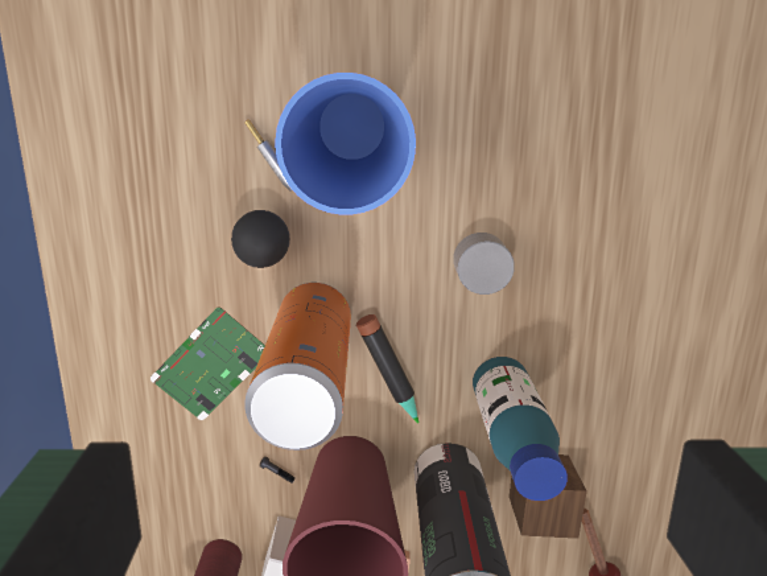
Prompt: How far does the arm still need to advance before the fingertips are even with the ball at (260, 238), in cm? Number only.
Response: 28.1

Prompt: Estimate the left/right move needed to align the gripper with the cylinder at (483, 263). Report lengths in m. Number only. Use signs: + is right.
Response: 0.082

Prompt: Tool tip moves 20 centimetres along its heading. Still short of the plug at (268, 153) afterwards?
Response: yes

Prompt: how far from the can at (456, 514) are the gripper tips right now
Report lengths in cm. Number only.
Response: 31.6

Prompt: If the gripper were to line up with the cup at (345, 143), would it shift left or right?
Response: left

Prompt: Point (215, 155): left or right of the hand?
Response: left

